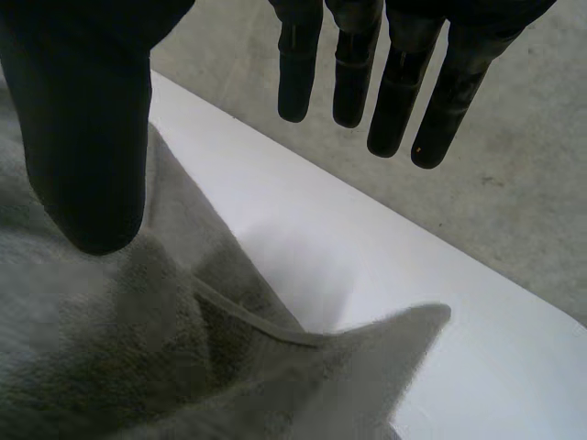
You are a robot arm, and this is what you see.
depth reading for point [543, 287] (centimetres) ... 52
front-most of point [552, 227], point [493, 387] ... point [493, 387]
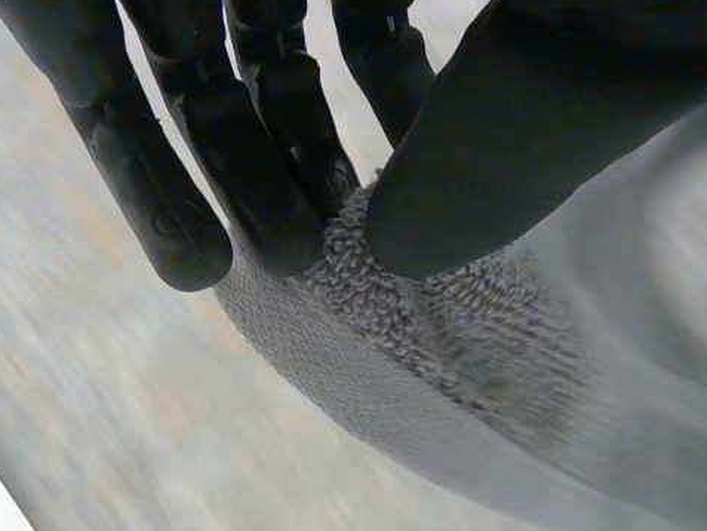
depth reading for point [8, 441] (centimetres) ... 57
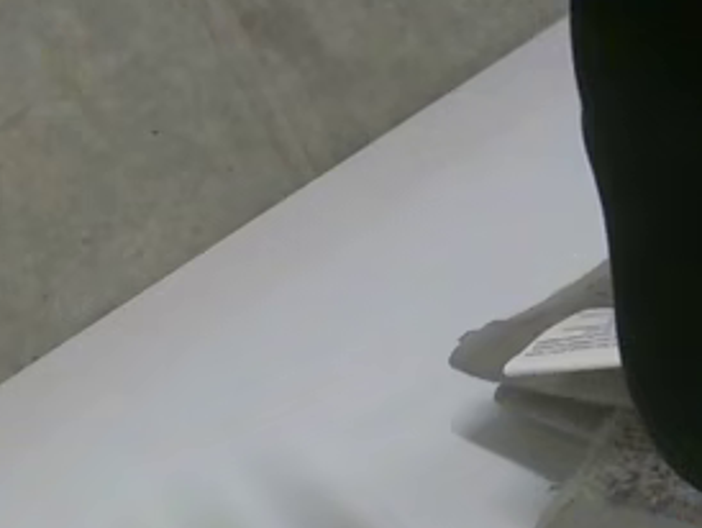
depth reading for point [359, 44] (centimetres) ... 71
